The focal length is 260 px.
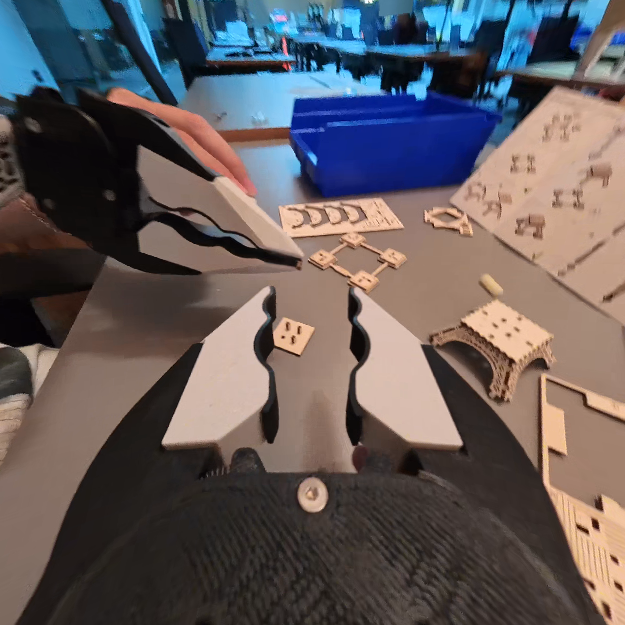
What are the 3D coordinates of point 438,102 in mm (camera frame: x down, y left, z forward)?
(-406, -244, 507)

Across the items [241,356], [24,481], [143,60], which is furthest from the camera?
[143,60]

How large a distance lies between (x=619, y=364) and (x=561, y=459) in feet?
0.385

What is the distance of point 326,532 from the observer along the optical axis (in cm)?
4.5

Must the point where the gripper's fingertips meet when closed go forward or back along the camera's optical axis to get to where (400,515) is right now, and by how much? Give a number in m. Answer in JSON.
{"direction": "back", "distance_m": 0.106}

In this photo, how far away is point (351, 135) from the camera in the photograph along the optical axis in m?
0.360

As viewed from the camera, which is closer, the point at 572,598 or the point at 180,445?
the point at 572,598

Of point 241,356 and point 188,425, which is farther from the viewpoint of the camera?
point 241,356

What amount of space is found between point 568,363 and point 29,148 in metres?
0.391

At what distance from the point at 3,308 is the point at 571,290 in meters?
0.712

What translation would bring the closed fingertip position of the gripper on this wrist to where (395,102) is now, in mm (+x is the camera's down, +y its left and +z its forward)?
(-409, -168, 376)

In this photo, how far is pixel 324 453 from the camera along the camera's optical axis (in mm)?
170

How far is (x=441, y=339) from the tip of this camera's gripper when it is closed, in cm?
13.5

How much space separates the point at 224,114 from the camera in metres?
0.748

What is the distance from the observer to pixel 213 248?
163 millimetres

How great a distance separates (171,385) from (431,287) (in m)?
0.269

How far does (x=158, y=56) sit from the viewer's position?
14.386 ft

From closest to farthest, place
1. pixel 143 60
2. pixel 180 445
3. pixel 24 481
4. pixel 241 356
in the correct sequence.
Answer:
pixel 180 445
pixel 241 356
pixel 24 481
pixel 143 60

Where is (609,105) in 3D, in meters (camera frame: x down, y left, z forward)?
(-0.230, -0.331, 0.292)

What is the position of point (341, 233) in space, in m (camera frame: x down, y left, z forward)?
(-0.106, -0.039, 0.353)

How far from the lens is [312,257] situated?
1.003 feet

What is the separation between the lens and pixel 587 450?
0.172 metres

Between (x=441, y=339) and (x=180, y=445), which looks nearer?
(x=180, y=445)

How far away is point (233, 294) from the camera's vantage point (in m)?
0.271

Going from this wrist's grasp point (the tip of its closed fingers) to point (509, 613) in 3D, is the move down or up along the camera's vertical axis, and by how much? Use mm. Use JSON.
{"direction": "down", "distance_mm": 57}

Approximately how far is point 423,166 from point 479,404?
1.511 feet

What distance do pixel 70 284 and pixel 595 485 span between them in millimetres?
527
